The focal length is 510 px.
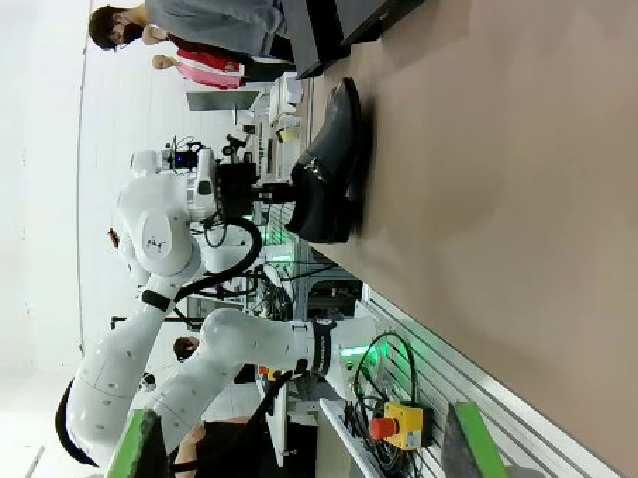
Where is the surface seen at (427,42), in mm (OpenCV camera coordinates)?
(138, -248, 603)

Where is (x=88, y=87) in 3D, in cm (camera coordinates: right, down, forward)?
(-203.7, -139.1, 411.0)

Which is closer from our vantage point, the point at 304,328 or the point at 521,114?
the point at 521,114

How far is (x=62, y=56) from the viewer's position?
4.000m

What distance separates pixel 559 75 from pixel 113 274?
4.477m

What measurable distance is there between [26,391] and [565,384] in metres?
4.484

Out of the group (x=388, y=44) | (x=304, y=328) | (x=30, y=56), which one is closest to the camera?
(x=388, y=44)

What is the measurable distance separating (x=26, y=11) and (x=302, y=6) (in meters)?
4.255

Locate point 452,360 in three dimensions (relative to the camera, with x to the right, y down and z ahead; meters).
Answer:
(0.219, 0.195, 0.793)

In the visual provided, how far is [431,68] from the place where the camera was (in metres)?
0.593

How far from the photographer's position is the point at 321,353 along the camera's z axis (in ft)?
3.539

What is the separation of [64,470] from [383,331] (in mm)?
2989

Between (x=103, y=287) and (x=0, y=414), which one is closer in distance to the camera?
(x=0, y=414)

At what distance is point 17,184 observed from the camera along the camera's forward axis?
395.5cm

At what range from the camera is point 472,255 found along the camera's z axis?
0.496 m

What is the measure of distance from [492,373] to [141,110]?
443.7cm

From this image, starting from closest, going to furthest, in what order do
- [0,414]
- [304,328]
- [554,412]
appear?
1. [554,412]
2. [304,328]
3. [0,414]

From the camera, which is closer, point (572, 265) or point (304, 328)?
point (572, 265)

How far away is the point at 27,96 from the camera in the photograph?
392.2cm

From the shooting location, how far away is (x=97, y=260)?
4.264m

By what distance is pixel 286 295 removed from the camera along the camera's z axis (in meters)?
2.320

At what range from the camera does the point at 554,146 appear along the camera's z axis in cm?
37.2

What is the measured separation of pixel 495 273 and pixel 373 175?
0.379 m
